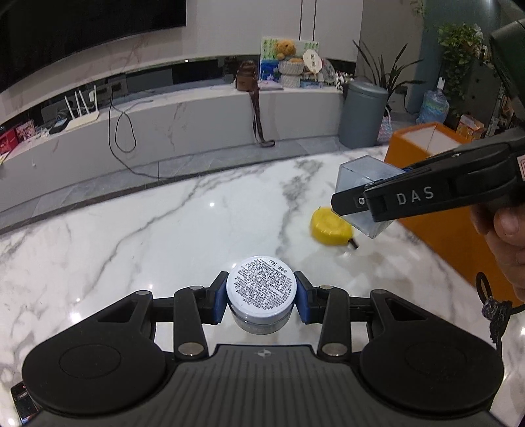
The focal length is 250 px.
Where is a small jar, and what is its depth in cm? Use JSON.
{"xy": [261, 285], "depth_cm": 12.4}
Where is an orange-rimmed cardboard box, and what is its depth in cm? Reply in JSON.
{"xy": [449, 232], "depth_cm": 24.8}
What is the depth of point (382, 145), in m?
1.425
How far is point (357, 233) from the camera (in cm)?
30.0
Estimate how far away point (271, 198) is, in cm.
34.7
